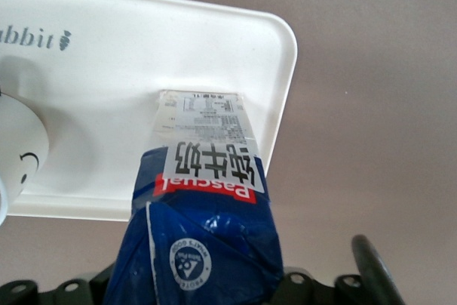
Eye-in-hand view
Measure how far the tray at pixel (87, 53) is from the gripper's fingertips.
Answer:
0.182 meters
In a straight line, how far is the white cup at pixel (10, 133) from the fingertips?
Answer:
0.166 meters
